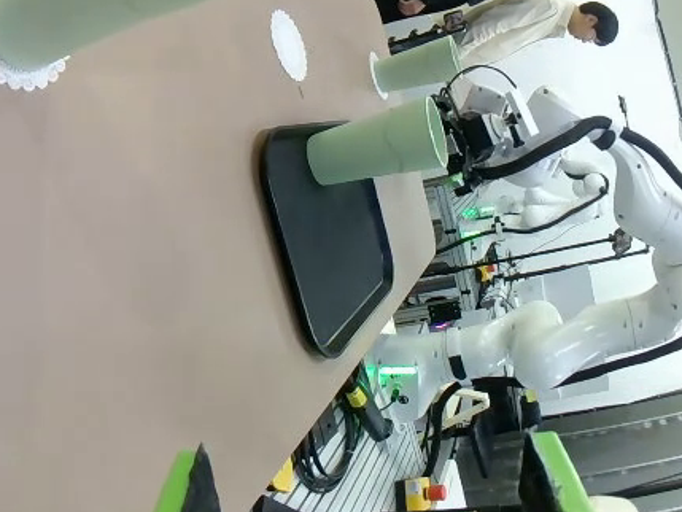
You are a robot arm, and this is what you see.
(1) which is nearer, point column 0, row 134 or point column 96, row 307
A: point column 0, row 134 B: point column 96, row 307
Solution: A
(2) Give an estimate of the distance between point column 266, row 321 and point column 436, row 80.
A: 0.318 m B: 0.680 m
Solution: B
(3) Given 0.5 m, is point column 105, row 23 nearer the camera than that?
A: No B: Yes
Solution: B
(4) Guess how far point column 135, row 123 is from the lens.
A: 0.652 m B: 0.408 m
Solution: B
